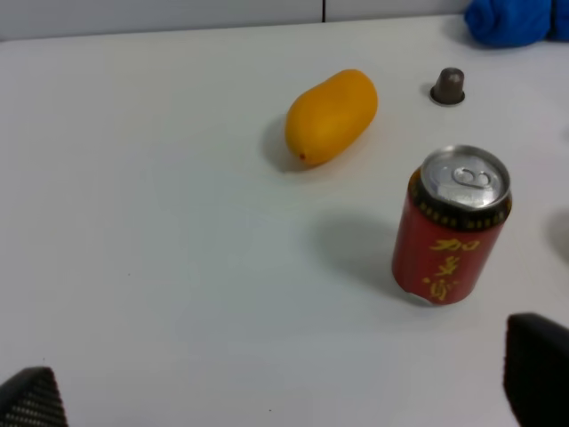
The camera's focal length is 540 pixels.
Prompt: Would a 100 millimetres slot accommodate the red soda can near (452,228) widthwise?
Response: yes

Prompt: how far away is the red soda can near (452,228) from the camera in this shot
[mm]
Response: 336 millimetres

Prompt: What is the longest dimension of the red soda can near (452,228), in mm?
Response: 117 millimetres

